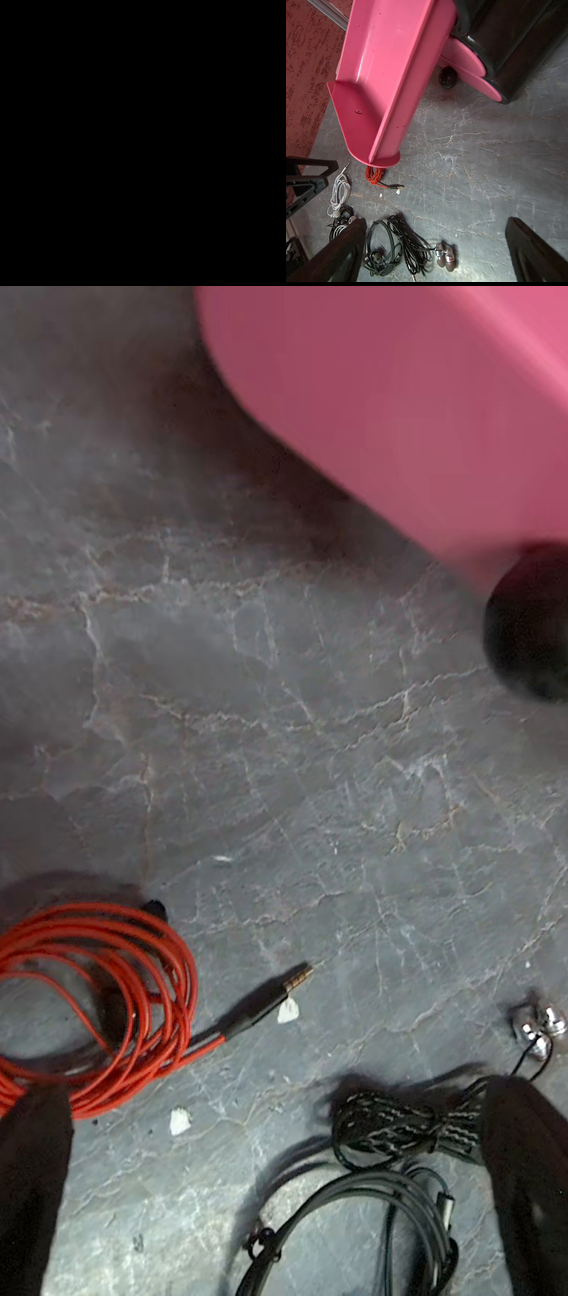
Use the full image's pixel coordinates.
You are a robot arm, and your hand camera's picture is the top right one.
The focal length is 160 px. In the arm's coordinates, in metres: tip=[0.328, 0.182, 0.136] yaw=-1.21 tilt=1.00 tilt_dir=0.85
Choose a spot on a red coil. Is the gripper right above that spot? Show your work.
Red coil: pixel (375, 176)
Spot straight below the gripper: (495, 217)
Offset right in the image ≈ -0.209 m
Offset up in the image ≈ 0.058 m
Image right, in the arm's axes = (cos(yaw), sin(yaw)) = (cos(-1.21), sin(-1.21)) = (0.353, -0.936)
Image up, in the arm's axes = (-sin(yaw), cos(yaw)) = (0.936, 0.353)
Move = offset right · image right + offset up · image up = -0.209 · (0.353, -0.936) + 0.058 · (0.936, 0.353) = (-0.019, 0.216) m
New position = tip + move = (0.328, 0.182) + (-0.019, 0.216) = (0.309, 0.398) m
Distance to move = √((-0.019)² + 0.216²) = 0.217 m
Lined up (within 0.02 m)? 0.217 ≥ 0.02, so no
